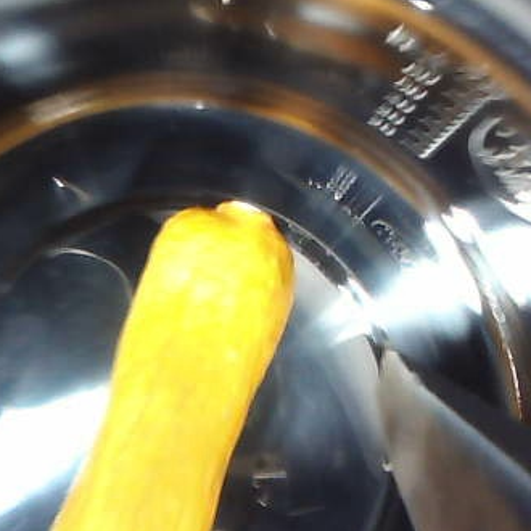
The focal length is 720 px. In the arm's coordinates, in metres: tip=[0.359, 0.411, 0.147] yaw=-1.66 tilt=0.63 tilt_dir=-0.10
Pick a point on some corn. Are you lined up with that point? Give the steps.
Corn: pixel (179, 399)
Spot straight below the gripper: (180, 375)
Offset right in the image ≈ -0.001 m
Offset up in the image ≈ -0.005 m
Image right, in the arm's axes = (cos(yaw), sin(yaw)) = (cos(-1.66), sin(-1.66)) = (-0.089, -0.996)
Image up, in the arm's axes = (-sin(yaw), cos(yaw)) = (0.996, -0.089)
Move = offset right × image right + offset up × image up = -0.001 × (-0.089, -0.996) + (-0.005) × (0.996, -0.089) = (-0.005, 0.001) m
New position = tip + move = (0.359, 0.411) + (-0.005, 0.001) = (0.354, 0.412) m
Distance to move = √((-0.005)² + 0.001²) = 0.005 m
Lined up (within 0.02 m)? 0.005 < 0.02, so yes
